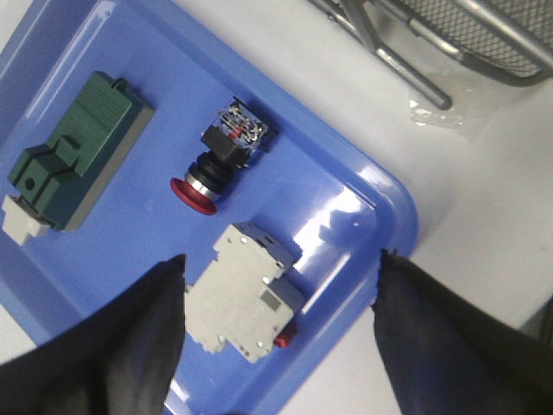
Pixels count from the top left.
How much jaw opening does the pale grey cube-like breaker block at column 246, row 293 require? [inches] 2.5 inches.
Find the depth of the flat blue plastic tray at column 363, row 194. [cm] 27.9 centimetres.
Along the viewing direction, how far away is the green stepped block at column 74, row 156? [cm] 31.3 centimetres.
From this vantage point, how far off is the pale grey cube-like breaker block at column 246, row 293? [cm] 26.8 centimetres.
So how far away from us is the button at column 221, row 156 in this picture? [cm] 28.1 centimetres.
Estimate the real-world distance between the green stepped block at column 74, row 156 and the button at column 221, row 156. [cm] 11.6 centimetres.
